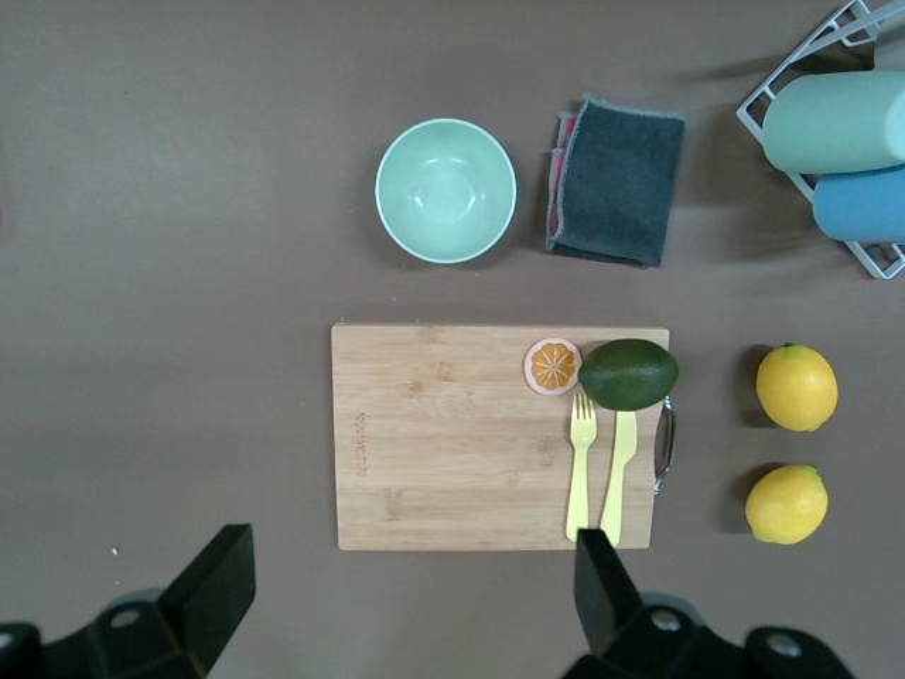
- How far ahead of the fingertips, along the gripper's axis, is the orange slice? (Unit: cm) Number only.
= 37.3
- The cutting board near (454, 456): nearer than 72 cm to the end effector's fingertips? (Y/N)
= Y.
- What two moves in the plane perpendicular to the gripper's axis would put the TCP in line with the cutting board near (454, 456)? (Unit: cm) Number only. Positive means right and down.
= 1.3, 10.1
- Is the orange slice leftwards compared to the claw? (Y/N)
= N.
